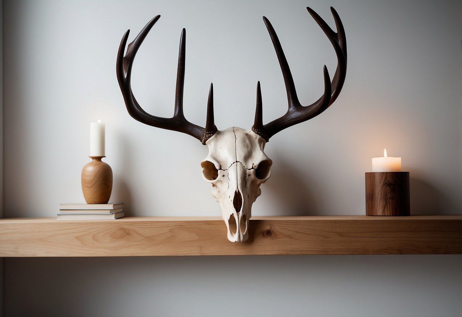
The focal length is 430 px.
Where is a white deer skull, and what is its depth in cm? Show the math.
Position in the image: (236, 144)
Opposite edges: (134, 118), (338, 96)
Size in pixels = sqrt((338 - 134)^2 + (118 - 96)^2) = 205 px
True size ≈ 44.8 cm
Depth = focal length * true size / size in pixels = 430 * 44.8 / 205 = 94.0 cm
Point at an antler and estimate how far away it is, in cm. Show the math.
Position in the image: (291, 93)
Opposite edges: (266, 141), (341, 21)
Size in pixels = sqrt((341 - 266)^2 + (141 - 21)^2) = 142 px
True size ≈ 31.5 cm
Depth = focal length * true size / size in pixels = 430 * 31.5 / 142 = 95.4 cm
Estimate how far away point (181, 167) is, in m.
1.111
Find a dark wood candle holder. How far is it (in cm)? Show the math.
Position in the image: (387, 193)
Opposite edges: (371, 172), (404, 215)
Size in pixels = sqrt((404 - 371)^2 + (215 - 172)^2) = 54 px
True size ≈ 12.8 cm
Depth = focal length * true size / size in pixels = 430 * 12.8 / 54 = 101.9 cm
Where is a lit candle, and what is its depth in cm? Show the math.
Position in the image: (97, 138)
Opposite edges: (96, 156), (98, 120)
Size in pixels = sqrt((98 - 96)^2 + (156 - 120)^2) = 36 px
True size ≈ 8.6 cm
Depth = focal length * true size / size in pixels = 430 * 8.6 / 36 = 102.7 cm
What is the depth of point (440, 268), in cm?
110.0
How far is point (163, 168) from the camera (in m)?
1.113
